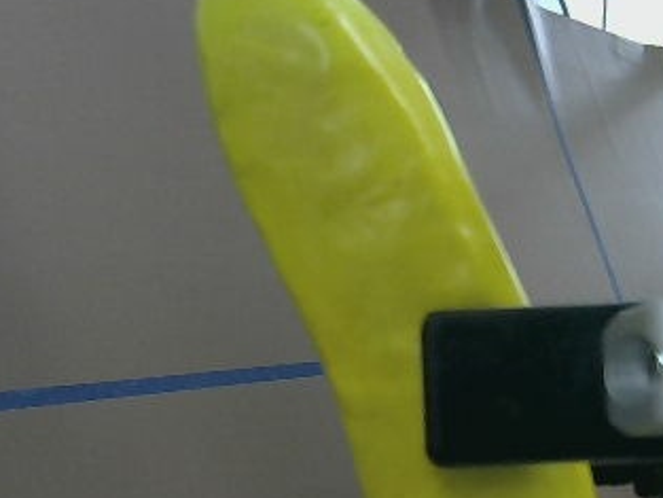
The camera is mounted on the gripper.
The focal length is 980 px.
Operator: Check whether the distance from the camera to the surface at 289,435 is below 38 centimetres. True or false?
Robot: false
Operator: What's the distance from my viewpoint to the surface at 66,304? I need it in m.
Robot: roughly 0.555 metres
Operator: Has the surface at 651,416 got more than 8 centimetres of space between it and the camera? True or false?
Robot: true
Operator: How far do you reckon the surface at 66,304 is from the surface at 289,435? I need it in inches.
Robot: roughly 6.5 inches
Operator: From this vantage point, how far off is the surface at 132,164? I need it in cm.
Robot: roughly 63.2 centimetres
